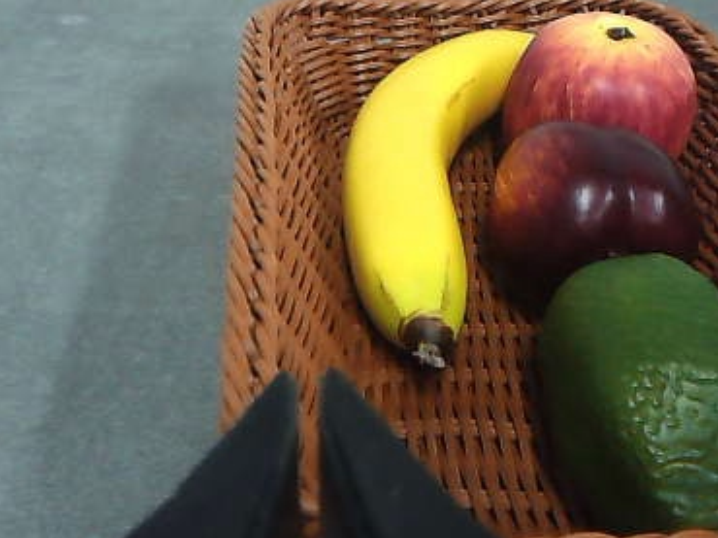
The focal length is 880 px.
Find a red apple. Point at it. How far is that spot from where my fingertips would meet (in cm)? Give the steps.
Where the fingertips would meet: pixel (316, 397), depth ~ 12.3 cm
Red apple: pixel (606, 76), depth ~ 31.4 cm
Ahead = object depth - fingertip depth = 31.4 - 12.3 = 19.1 cm
Right of the fingertips ~ 10.5 cm
Down from the fingertips ~ -6.8 cm
Distance = sqrt(ahead**2 + right**2 + down**2) = sqrt(19.1**2 + 10.5**2 + (-6.8)**2) = 22.8 cm
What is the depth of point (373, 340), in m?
0.29
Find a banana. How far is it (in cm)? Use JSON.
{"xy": [410, 187], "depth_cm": 29.1}
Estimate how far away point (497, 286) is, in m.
0.31
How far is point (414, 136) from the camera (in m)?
0.32
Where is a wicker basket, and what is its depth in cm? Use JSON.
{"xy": [278, 224], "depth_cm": 25.5}
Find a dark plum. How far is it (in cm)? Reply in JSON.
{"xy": [587, 195], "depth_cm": 26.9}
